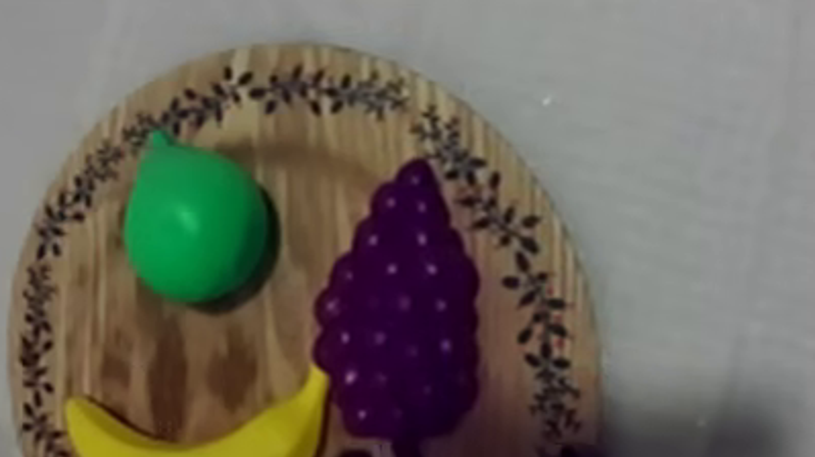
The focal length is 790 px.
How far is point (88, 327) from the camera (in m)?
0.411
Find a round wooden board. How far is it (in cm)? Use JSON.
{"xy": [321, 115], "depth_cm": 37.8}
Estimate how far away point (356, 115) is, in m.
0.373
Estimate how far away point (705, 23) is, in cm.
33.8
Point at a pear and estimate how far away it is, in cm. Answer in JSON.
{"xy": [197, 223], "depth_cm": 33.4}
